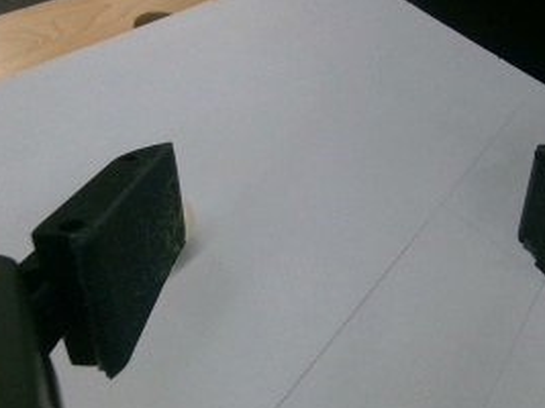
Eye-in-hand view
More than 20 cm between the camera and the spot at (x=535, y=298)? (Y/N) Y
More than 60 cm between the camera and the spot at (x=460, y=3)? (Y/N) Y
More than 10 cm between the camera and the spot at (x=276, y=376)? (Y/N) Y
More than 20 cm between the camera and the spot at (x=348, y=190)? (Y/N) Y
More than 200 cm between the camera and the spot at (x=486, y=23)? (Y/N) N
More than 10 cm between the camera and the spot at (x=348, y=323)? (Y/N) Y
